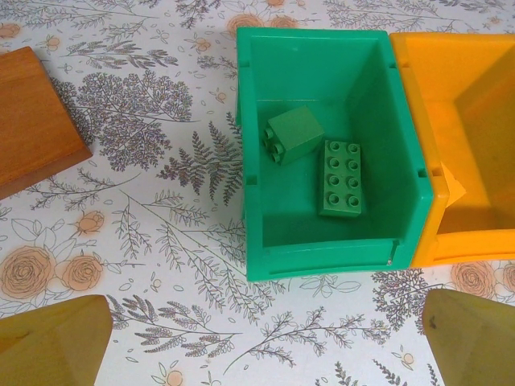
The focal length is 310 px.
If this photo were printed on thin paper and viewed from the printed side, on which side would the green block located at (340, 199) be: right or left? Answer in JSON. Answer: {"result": "right"}
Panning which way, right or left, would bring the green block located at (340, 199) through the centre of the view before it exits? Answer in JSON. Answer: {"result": "right"}
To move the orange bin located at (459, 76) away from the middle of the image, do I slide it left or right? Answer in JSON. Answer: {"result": "right"}
